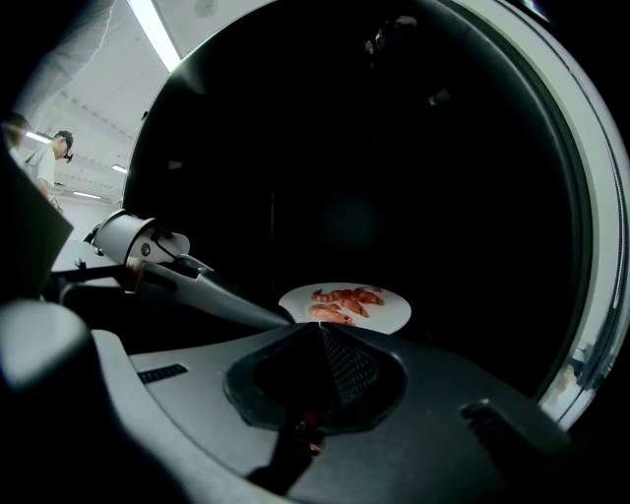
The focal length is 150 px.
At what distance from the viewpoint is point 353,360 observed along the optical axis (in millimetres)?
74

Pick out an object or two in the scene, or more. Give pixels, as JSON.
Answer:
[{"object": "plate", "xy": [390, 311]}]

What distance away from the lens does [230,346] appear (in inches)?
2.32

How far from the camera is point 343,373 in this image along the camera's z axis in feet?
0.266

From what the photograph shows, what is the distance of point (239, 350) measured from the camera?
57 mm

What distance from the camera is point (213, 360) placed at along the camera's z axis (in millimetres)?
46

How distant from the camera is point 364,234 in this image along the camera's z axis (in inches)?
12.77

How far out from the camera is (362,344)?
0.231ft

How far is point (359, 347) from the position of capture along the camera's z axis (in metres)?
0.071
